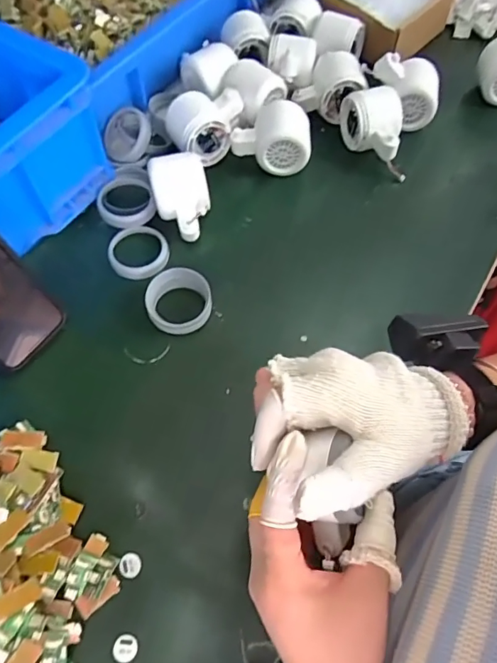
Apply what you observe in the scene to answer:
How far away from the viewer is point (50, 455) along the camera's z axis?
0.39 metres

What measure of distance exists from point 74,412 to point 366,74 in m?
0.48

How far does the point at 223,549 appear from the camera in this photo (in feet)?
1.20

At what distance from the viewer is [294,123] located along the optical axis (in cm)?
51.5

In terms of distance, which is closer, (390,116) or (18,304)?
(18,304)

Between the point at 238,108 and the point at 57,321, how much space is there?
1.003 ft

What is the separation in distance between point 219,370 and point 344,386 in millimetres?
191

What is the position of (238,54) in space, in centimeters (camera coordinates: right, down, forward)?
(-1.0, -32.7, 60.9)

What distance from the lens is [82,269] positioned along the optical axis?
1.635ft

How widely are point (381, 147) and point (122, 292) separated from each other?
1.046 ft

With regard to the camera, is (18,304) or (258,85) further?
(258,85)

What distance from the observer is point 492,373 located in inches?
12.88

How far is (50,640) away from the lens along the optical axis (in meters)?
0.32

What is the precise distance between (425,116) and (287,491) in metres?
0.50

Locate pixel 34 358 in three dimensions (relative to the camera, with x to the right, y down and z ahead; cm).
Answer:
(-19.0, 2.6, 44.3)

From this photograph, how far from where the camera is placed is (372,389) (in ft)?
0.89

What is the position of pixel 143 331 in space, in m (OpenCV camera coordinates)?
(-0.097, 0.002, 0.459)

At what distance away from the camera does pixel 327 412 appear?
0.27m

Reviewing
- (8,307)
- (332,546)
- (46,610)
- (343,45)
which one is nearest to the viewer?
(332,546)

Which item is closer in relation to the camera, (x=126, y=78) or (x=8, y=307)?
(x=8, y=307)

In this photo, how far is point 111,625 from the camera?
13.17 inches

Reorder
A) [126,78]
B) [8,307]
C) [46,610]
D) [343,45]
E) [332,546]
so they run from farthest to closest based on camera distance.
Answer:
1. [343,45]
2. [126,78]
3. [8,307]
4. [46,610]
5. [332,546]

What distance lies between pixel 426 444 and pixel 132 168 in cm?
43.4
